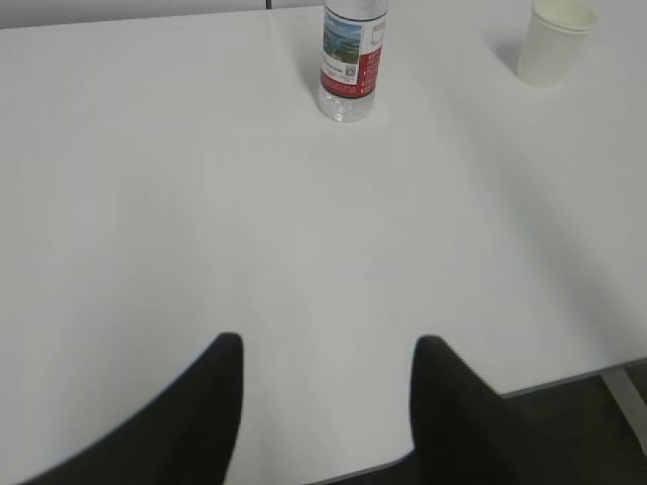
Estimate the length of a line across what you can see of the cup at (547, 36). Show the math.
Actual span ≈ 6.5 cm
Endpoints: (528, 23), (575, 57)
Span in the image = √((575 - 528)² + (57 - 23)²) = 58 px
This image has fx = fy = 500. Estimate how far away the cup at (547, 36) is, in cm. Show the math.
Distance = focal length × actual span / span in the image = 500 × 6.5 / 58 = 56.0 cm
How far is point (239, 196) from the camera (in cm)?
46.8
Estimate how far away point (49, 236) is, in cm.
42.9
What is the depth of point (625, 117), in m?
0.568
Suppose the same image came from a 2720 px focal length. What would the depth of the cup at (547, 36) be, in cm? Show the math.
Distance = focal length × actual span / span in the image = 2720 × 6.5 / 58 = 304.8 cm
